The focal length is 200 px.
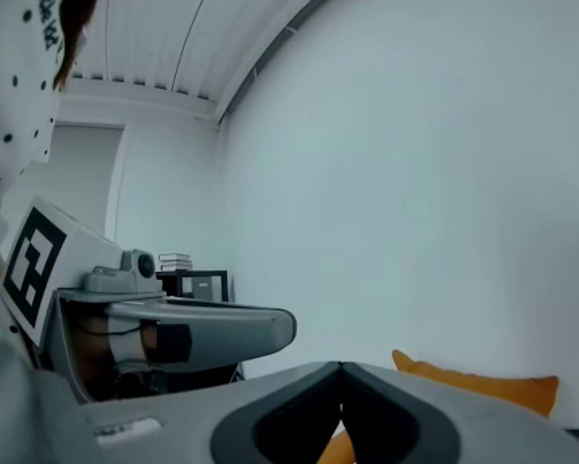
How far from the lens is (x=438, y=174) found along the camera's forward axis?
0.390 meters

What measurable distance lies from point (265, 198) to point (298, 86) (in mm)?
617

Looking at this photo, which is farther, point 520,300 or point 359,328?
point 359,328

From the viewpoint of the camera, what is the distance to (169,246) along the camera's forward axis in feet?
5.999

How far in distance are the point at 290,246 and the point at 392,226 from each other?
48.8 centimetres

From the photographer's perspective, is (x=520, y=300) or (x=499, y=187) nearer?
(x=520, y=300)

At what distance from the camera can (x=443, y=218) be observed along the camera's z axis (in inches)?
14.60

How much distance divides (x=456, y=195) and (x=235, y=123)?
196.9 cm

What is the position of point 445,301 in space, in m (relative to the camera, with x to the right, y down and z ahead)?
(0.340, 0.150, 0.343)

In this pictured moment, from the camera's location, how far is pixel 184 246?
6.190 feet

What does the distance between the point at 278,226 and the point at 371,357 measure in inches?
27.36

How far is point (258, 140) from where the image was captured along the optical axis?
1.319m

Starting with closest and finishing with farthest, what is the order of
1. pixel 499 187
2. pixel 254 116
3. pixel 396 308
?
pixel 499 187
pixel 396 308
pixel 254 116

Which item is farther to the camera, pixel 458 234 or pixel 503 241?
pixel 458 234

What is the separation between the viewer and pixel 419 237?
0.417m

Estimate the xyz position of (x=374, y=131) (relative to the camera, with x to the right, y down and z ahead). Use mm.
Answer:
(244, -319, 565)

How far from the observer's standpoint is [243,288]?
135.0 centimetres

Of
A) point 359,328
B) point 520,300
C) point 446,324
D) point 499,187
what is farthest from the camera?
point 359,328

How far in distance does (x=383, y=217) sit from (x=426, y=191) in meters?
0.135

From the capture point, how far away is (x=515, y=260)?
23.1cm

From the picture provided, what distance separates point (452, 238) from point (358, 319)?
1.181ft

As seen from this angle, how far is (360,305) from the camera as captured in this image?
0.547m

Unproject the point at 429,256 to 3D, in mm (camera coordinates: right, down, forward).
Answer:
(319, 50, 391)
